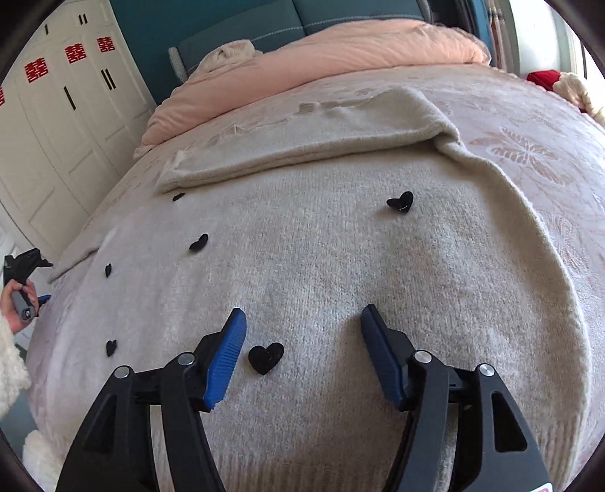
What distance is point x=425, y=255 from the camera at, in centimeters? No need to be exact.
12 cm.

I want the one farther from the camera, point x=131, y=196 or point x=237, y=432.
Point x=131, y=196.

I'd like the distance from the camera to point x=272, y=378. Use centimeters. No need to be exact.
10 cm.

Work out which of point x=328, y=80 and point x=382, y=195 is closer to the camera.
Point x=382, y=195.

